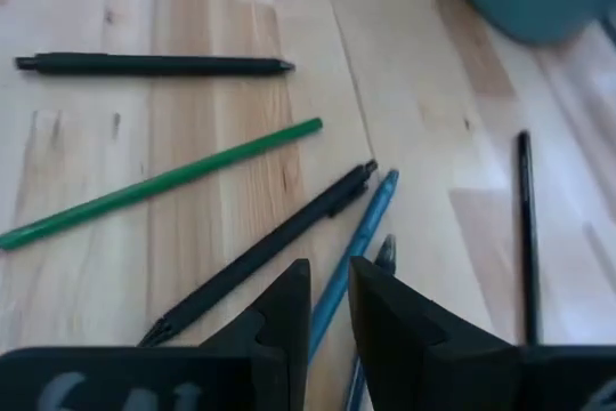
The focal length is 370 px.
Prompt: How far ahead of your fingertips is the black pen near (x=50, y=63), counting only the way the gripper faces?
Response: Roughly 10.4 cm.

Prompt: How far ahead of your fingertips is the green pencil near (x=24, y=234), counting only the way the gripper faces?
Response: Roughly 4.2 cm.

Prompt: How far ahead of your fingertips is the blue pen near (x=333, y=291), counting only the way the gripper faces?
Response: Roughly 5.0 cm.

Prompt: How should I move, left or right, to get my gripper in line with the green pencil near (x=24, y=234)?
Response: Left for the green pencil near (x=24, y=234).

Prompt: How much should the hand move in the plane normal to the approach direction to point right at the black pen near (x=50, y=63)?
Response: Aligning the claw with the black pen near (x=50, y=63) in the gripper's own frame takes 13.4 cm left and 6.1 cm up.

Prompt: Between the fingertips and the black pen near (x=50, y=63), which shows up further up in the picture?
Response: In the picture, the black pen near (x=50, y=63) appears further up.

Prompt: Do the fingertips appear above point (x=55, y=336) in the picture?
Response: Yes.

